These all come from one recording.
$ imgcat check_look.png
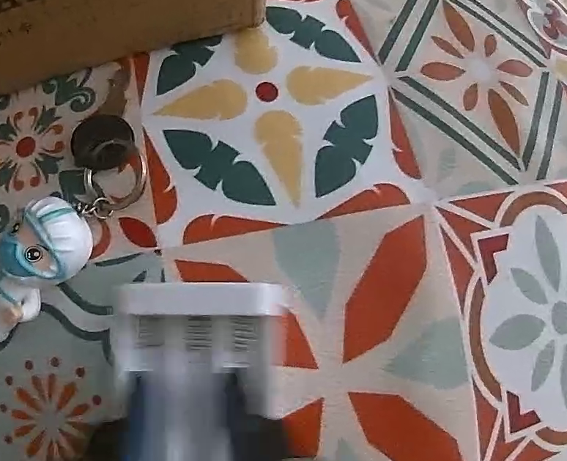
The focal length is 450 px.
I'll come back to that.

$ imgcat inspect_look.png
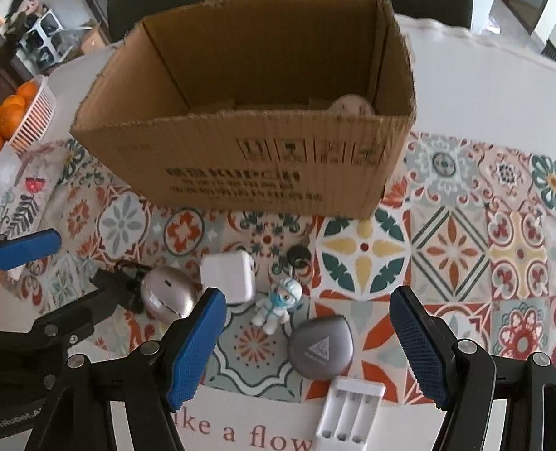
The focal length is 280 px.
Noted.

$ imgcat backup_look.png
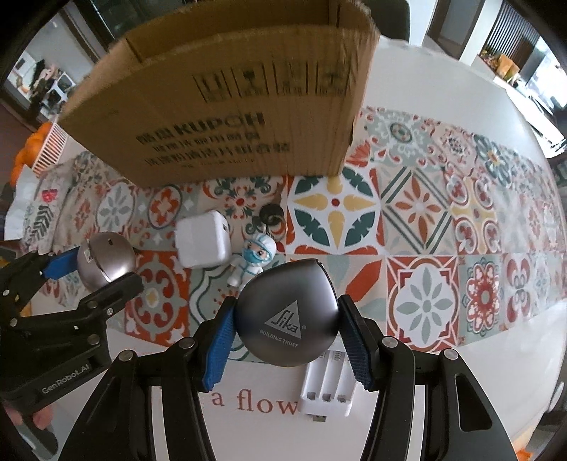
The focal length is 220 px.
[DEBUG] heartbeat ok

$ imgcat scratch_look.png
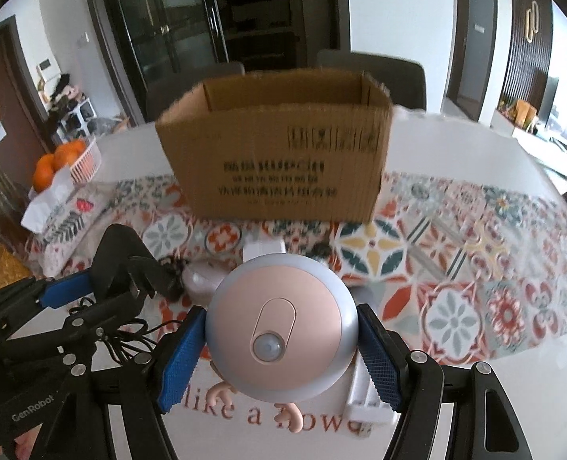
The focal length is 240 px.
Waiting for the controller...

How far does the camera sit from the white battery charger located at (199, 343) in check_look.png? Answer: 11.9 cm
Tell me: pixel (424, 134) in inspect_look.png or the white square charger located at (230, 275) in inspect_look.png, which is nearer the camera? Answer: The white square charger located at (230, 275) in inspect_look.png
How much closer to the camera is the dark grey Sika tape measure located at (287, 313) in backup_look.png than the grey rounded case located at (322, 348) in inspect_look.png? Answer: 10.7 cm
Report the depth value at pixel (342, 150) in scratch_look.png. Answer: 21.2 cm
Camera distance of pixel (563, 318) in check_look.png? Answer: 14.3 cm
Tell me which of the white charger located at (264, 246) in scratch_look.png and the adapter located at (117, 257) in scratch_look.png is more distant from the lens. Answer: The white charger
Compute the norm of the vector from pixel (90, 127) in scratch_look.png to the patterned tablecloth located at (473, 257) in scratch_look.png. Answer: 221.2 cm
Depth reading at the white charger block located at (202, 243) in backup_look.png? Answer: 17.1 cm
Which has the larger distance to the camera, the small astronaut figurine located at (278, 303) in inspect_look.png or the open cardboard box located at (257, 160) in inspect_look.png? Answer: The small astronaut figurine
